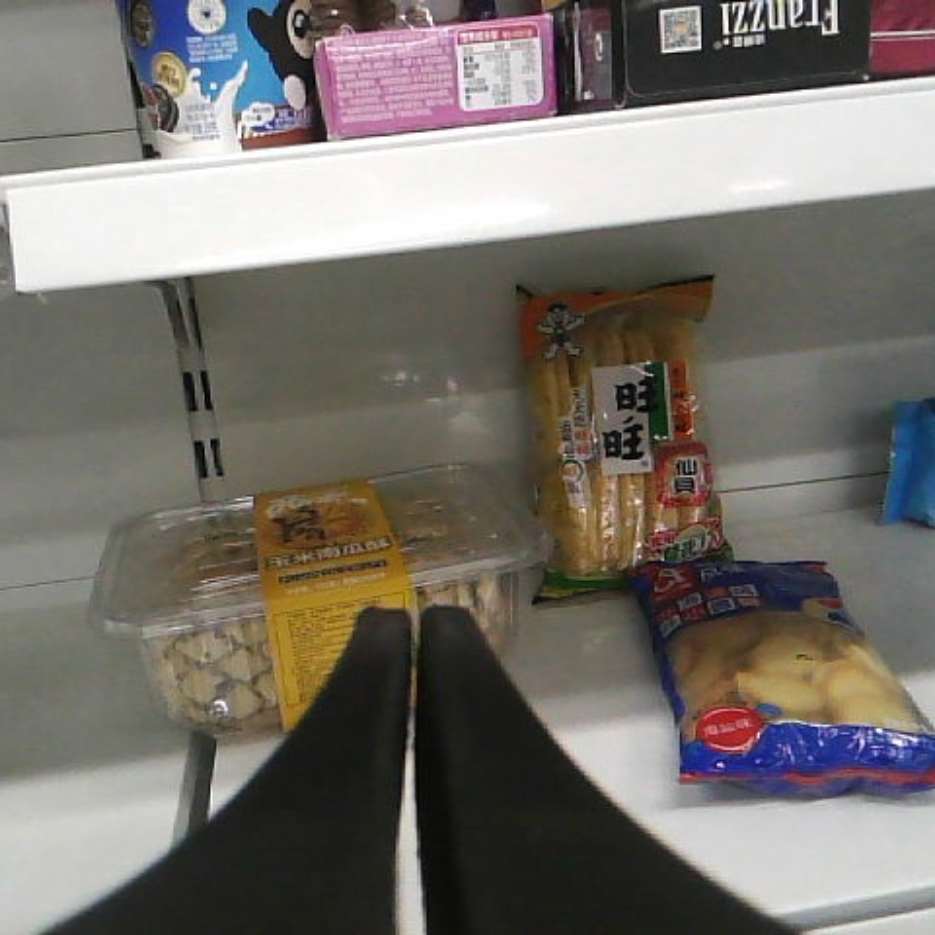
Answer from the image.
The yellow label @ (328, 550), relative to the gripper: left side or right side? Answer in a sentence.
=> From the hand's current position, the yellow label @ (328, 550) is to the left.
After going 51 centimeters forward, am I still short of the yellow label @ (328, 550)? (yes/no)
=> No
